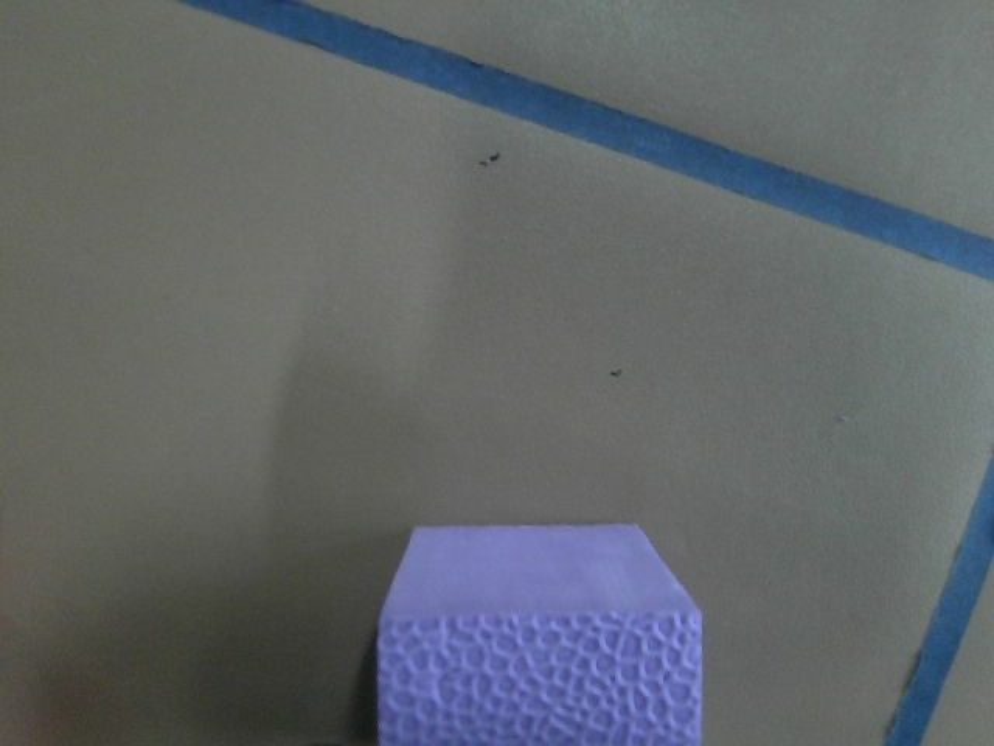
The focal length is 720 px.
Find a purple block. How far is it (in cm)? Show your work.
Position in the image: (530, 636)
Edges: (379, 635), (701, 635)
Size in the image = 701 − 379 = 322 px
Real size ≈ 5.9 cm
Distance = focal length × real size / size in the image = 720 × 5.9 / 322 = 13.2 cm
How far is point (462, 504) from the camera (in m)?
0.191
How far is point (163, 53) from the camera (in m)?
0.183
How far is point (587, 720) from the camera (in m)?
0.133
